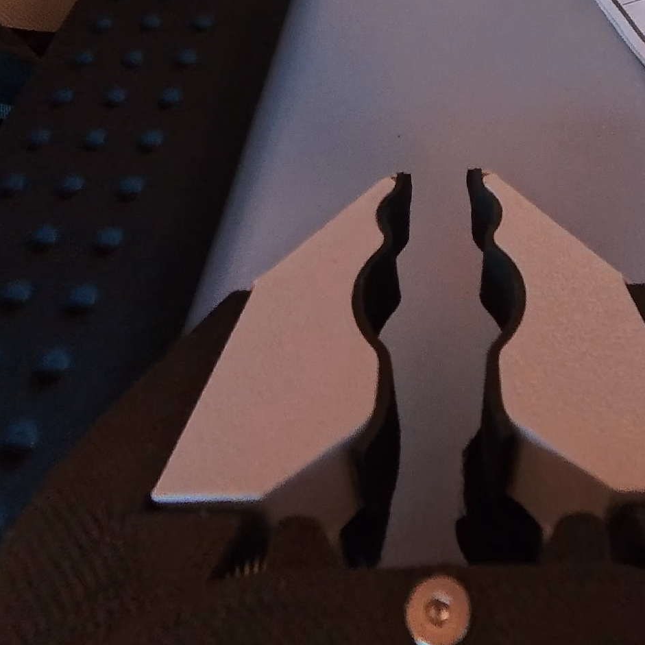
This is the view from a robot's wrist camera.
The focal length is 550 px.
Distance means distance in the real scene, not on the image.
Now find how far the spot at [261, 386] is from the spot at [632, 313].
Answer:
0.06 m.
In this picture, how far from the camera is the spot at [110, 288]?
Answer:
0.20 m.
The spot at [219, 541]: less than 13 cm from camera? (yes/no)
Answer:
Yes.
